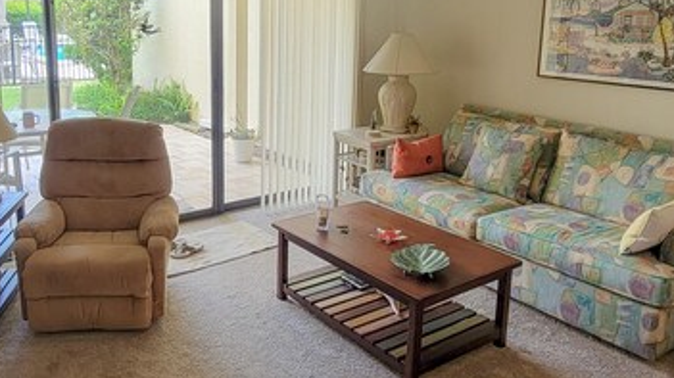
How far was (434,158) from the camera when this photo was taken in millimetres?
4252

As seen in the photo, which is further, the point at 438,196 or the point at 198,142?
the point at 198,142

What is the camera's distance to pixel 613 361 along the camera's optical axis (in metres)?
2.95

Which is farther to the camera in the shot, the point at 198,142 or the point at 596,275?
the point at 198,142

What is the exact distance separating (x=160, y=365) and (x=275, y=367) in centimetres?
51

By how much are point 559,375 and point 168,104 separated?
3484 millimetres

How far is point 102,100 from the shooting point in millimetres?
4174

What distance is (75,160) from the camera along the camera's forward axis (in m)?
3.23

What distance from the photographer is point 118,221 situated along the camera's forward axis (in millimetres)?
3267

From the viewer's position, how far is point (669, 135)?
3673 mm

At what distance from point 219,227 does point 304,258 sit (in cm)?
78

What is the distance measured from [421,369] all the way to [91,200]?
6.21 feet

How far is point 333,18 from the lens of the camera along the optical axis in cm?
467

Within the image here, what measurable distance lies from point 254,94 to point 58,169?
6.80ft

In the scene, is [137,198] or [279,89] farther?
[279,89]

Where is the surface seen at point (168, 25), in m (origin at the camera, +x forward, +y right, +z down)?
(4.57, -1.31, -1.26)

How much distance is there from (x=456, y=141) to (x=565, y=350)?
5.52ft

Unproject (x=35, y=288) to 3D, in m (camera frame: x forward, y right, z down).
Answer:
(2.74, -1.39, 0.46)

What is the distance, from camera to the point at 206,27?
4.40 meters

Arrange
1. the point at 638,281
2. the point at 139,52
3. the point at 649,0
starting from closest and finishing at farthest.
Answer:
the point at 638,281
the point at 649,0
the point at 139,52

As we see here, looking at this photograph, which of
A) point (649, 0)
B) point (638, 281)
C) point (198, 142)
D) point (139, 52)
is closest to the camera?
point (638, 281)

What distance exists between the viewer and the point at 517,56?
4259mm

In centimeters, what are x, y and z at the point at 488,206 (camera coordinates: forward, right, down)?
(365, 86, 9)
